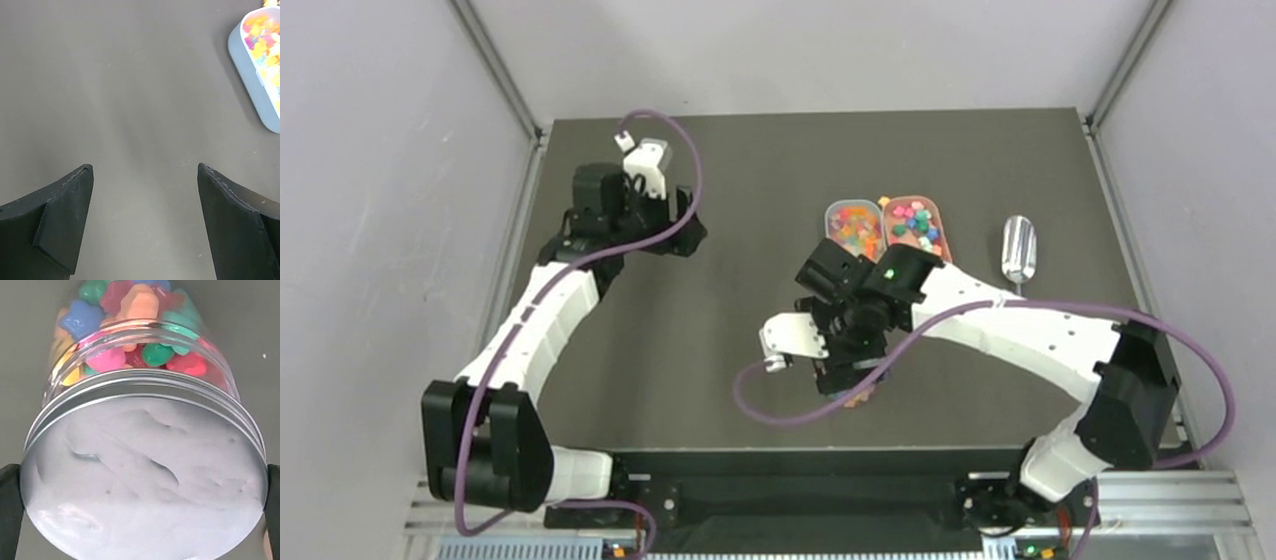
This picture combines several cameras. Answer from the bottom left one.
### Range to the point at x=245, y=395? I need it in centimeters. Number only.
28.3

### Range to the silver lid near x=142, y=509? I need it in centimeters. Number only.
13.6

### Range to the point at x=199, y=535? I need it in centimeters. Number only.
14.1

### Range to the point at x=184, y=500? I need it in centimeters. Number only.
13.5

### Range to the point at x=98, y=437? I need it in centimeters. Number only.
12.7

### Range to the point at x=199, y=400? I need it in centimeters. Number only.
12.4

